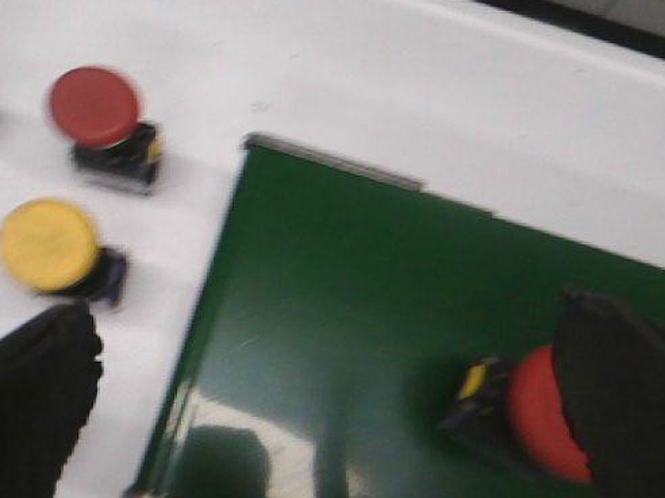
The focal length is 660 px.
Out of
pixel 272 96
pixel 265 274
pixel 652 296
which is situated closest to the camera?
pixel 265 274

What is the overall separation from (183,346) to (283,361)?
3.9 cm

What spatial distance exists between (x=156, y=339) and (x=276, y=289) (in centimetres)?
8.5

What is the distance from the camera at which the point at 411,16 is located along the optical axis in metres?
0.39

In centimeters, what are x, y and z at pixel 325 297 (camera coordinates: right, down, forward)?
(-0.3, 1.9, 27.0)

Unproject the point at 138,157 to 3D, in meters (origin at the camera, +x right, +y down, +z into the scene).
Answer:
(-0.090, -0.043, 0.307)

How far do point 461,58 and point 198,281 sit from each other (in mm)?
202

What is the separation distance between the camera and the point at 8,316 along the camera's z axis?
0.32 meters

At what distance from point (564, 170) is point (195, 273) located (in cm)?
21.3

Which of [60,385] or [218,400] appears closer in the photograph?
[60,385]

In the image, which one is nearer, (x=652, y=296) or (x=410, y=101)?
(x=652, y=296)

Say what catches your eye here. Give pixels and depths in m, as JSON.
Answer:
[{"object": "red button", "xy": [538, 413], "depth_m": 0.217}, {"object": "yellow button", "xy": [50, 246], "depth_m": 0.255}, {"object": "green belt", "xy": [338, 302], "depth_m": 0.271}]

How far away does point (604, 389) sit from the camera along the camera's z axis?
10.1 centimetres

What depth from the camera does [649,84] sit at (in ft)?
1.33

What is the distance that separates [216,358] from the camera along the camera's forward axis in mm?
258

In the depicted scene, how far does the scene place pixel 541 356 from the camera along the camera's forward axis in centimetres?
22.6

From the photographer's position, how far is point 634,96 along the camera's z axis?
401mm

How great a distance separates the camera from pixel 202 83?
0.36 m
